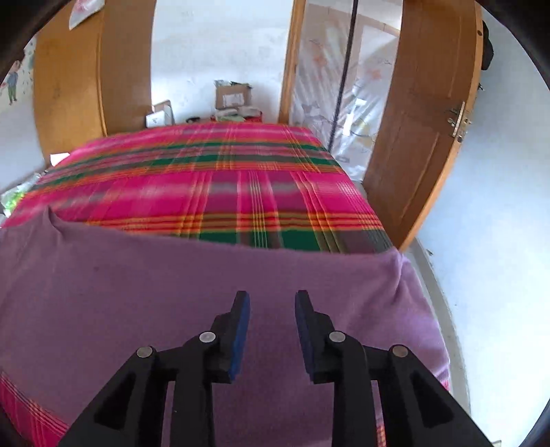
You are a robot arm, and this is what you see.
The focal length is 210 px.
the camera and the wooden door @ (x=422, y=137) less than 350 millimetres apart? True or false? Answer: false
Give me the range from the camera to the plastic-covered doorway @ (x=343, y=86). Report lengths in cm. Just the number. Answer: 124.8
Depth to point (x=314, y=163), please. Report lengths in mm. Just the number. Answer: 340
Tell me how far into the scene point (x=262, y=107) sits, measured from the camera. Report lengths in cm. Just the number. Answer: 120.0
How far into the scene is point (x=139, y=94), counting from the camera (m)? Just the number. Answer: 0.928
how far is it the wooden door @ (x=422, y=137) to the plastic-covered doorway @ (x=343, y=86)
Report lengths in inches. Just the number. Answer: 33.2
